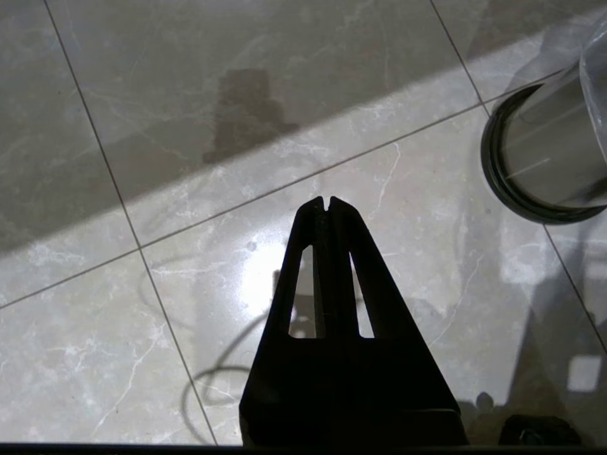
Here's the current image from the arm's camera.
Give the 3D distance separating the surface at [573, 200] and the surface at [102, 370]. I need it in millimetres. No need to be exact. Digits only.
733
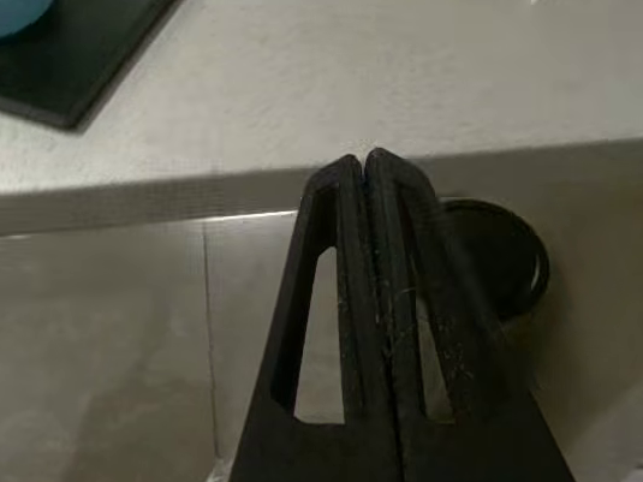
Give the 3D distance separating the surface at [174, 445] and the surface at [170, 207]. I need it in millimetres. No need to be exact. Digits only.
855
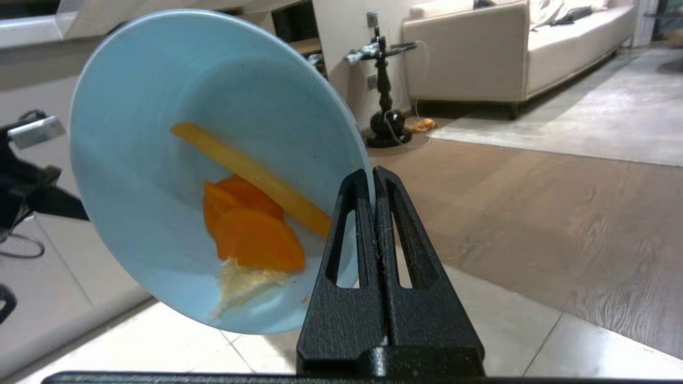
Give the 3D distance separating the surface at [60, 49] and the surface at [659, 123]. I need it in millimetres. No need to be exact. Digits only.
2805
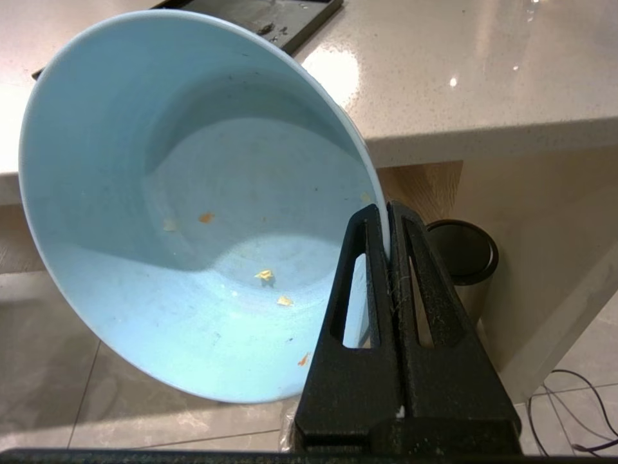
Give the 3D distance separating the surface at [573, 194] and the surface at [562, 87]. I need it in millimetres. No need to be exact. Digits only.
302
